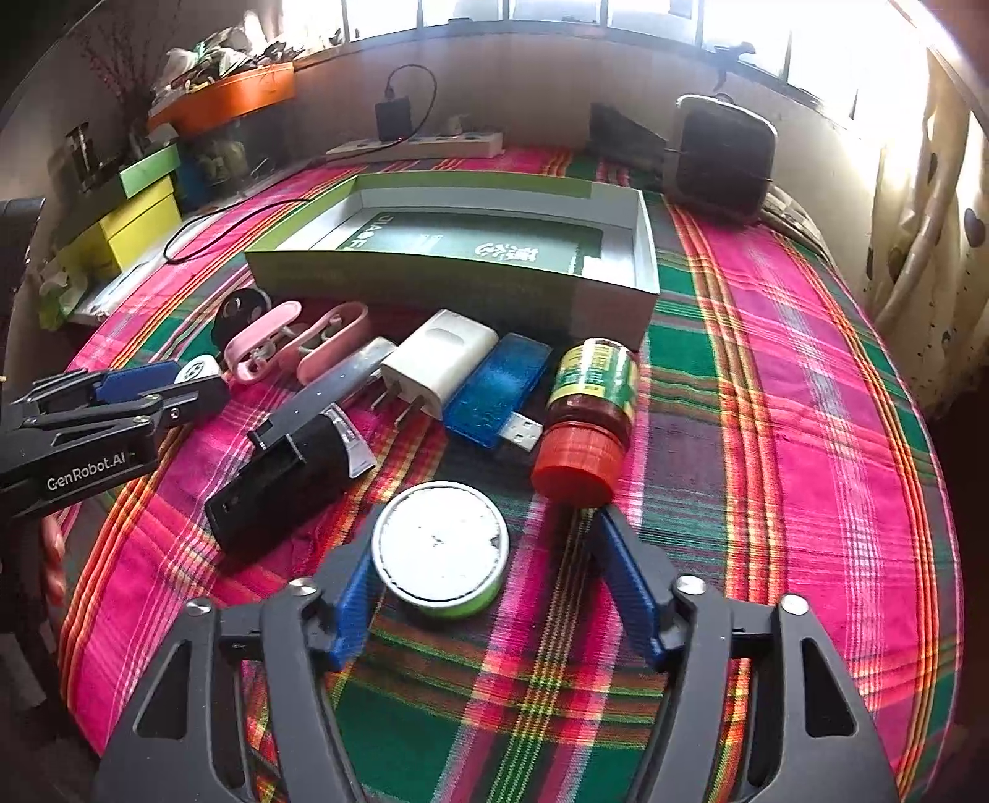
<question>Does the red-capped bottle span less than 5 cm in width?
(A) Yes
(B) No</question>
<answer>A</answer>
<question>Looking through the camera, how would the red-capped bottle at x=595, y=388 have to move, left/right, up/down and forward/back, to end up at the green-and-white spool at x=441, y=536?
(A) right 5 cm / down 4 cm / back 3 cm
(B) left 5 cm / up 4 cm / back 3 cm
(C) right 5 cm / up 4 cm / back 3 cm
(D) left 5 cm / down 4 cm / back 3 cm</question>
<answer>D</answer>
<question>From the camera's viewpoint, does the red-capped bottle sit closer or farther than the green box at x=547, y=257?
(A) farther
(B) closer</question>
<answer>B</answer>
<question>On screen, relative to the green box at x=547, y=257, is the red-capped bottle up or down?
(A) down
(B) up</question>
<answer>A</answer>
